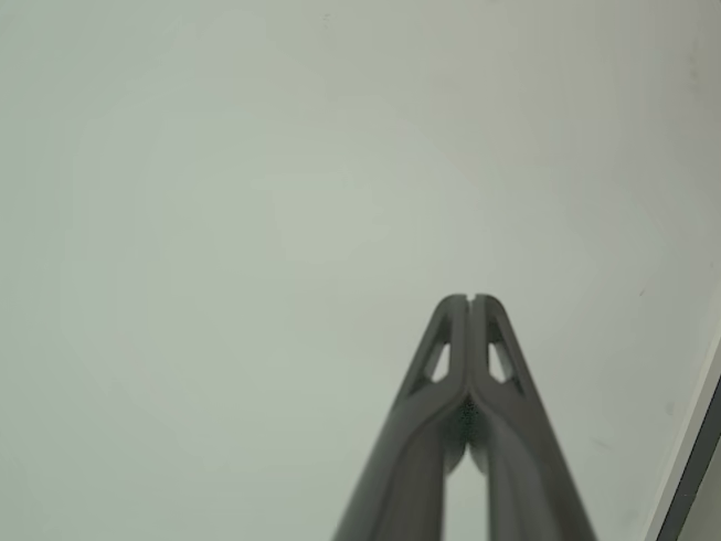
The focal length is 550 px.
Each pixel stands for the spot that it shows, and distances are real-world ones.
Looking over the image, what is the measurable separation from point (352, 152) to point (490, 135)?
162mm

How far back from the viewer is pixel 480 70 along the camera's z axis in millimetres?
583

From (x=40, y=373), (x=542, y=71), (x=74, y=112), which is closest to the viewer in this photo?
(x=542, y=71)

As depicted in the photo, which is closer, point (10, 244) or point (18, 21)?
point (18, 21)

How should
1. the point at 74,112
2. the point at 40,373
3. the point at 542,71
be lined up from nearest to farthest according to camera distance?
the point at 542,71 < the point at 74,112 < the point at 40,373

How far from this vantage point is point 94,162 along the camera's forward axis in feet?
2.29

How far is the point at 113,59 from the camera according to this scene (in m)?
0.64

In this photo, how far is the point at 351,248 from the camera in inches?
27.57

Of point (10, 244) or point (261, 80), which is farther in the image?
point (10, 244)

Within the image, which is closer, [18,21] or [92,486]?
[18,21]

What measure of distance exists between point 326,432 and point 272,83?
49.7 centimetres

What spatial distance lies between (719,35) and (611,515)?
2.458ft

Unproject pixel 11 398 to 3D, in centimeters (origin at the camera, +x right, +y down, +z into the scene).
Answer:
(-49.1, 18.3, 87.1)

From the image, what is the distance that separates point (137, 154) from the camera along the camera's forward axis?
0.69 m

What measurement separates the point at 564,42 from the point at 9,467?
3.318ft

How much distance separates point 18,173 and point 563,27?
64.8 centimetres

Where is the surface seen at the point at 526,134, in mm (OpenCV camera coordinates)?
(189, -159, 603)

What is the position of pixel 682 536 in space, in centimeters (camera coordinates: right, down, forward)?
(57.4, 48.5, 87.0)

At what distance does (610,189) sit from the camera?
614 mm

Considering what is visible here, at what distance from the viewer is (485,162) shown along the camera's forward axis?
2.051 ft

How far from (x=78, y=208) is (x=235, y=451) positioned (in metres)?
0.41

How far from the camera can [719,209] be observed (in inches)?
23.68

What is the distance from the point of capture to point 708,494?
0.80m
